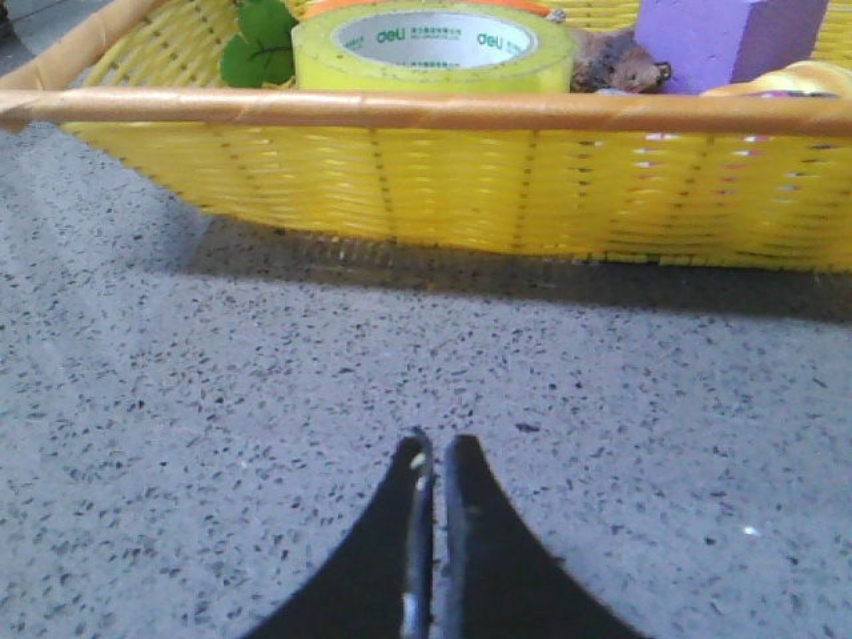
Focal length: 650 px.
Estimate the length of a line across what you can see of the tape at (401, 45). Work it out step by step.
True size ≈ 10.8 cm
Edges: (293, 43), (572, 47)
Apparent size = √((572 - 293)² + (47 - 43)²) = 279 px
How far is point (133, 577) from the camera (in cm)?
14.4
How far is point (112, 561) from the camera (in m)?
0.15
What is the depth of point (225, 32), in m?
0.32
